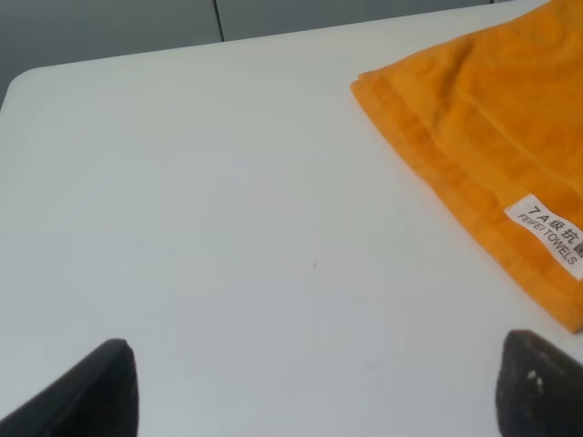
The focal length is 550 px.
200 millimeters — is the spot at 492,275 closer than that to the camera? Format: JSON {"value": false}
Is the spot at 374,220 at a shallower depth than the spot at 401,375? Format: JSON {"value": false}
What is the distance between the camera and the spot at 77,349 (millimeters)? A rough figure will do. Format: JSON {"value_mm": 431}
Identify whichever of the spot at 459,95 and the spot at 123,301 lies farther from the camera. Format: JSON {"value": "spot at 459,95"}
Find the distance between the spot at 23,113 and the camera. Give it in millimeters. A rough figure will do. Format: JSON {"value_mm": 626}
